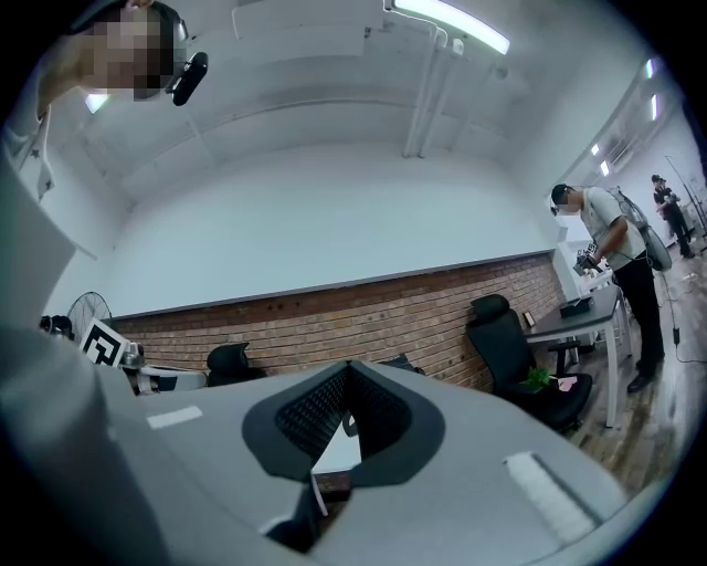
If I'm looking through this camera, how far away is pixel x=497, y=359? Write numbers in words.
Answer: Eighty centimetres
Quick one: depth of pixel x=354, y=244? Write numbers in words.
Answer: One hundred seven centimetres
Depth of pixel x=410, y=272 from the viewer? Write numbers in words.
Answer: One hundred five centimetres
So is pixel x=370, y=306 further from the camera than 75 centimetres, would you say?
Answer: Yes
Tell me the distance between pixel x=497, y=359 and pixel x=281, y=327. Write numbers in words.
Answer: One hundred forty-one centimetres
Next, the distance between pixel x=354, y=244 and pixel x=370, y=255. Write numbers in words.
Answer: Thirteen centimetres
